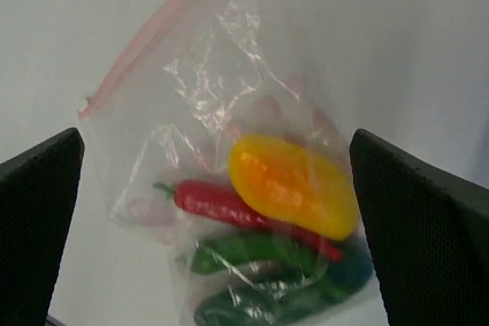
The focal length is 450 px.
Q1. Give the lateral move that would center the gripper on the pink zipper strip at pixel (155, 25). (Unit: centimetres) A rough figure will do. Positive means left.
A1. +6

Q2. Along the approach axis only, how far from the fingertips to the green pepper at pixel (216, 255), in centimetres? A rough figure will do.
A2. 8

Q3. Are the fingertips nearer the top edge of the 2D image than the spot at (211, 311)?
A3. yes

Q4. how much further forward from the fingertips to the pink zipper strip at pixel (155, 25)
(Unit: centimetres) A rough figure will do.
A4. 30

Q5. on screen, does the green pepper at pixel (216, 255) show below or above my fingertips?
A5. below

